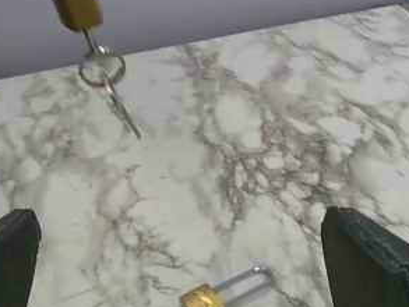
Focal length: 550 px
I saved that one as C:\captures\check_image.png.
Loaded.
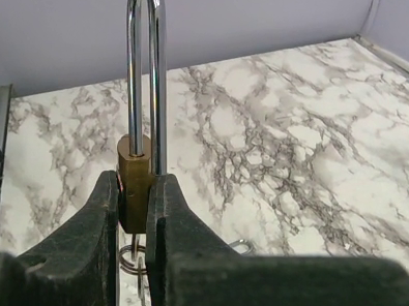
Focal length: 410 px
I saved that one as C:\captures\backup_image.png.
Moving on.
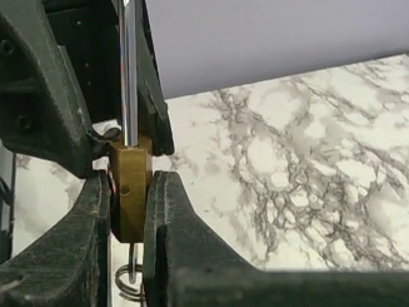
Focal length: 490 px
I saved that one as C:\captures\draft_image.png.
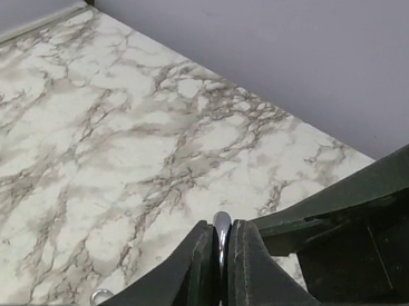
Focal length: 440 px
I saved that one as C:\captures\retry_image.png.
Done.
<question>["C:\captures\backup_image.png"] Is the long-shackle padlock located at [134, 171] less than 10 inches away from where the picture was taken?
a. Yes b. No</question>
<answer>a</answer>
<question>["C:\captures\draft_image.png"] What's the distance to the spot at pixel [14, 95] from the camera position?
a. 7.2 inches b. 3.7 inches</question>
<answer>a</answer>
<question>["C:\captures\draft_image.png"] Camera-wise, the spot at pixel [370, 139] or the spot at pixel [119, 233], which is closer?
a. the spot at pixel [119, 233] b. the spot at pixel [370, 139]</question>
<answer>a</answer>
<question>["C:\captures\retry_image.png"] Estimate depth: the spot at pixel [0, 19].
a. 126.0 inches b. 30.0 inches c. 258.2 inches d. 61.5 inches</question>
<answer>b</answer>
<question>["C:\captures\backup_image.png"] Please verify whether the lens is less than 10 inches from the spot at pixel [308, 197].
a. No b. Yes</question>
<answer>a</answer>
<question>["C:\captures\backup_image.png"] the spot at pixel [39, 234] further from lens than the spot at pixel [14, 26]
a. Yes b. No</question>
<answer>b</answer>
